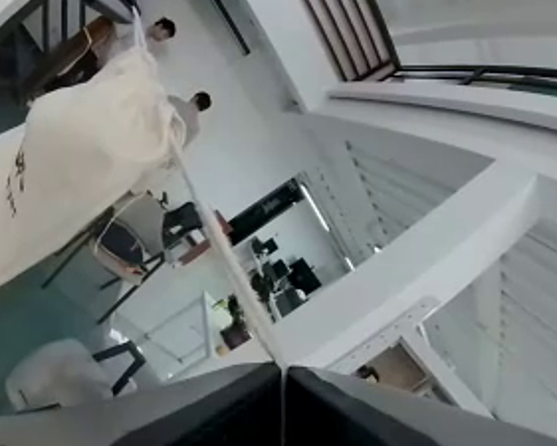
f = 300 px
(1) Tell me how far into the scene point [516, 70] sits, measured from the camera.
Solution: That's 1.82 metres.
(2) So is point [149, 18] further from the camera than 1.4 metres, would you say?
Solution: yep
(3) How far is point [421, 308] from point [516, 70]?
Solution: That's roughly 2.19 metres.
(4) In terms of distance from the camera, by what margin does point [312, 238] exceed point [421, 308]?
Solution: Around 5.41 metres deeper.
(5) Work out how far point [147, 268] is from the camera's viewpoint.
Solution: Point [147, 268] sits about 1.94 metres away.
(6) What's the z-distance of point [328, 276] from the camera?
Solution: It's about 6.92 metres away.
